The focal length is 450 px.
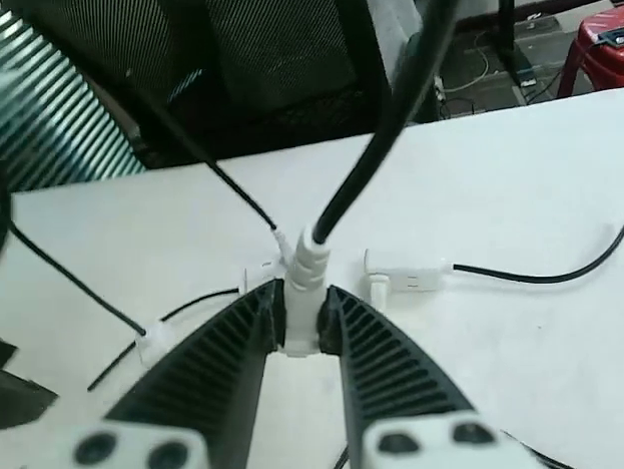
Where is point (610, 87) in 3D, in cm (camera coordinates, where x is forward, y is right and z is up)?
(83.9, 54.8, 27.0)

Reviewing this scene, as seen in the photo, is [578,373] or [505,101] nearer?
[578,373]

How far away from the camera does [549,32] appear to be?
1.366m

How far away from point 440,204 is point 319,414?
0.177m

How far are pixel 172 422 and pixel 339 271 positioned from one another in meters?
0.250

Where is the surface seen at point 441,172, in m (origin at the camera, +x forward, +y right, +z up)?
(0.369, 0.104, 0.050)

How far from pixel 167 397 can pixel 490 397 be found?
0.689 ft

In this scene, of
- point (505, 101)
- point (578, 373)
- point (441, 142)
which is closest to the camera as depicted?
point (578, 373)

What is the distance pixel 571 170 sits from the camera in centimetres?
33.7

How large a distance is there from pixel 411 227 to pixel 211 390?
26.8cm

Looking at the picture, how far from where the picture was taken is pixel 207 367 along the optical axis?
9.6 cm

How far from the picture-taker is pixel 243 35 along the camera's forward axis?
0.556 m

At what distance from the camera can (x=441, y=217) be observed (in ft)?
1.109

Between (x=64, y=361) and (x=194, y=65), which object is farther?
(x=194, y=65)

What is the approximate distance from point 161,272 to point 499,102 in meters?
1.117

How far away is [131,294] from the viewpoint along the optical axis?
36.7cm

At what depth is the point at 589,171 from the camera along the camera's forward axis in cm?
33.2

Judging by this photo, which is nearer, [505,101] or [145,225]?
[145,225]

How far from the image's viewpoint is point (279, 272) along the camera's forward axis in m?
0.331

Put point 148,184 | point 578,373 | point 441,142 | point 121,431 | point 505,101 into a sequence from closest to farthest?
1. point 121,431
2. point 578,373
3. point 441,142
4. point 148,184
5. point 505,101

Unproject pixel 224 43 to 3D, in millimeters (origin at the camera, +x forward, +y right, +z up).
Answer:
(569, -110, 240)

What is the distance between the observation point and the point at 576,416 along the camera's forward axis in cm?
23.2

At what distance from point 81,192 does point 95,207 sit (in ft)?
0.136
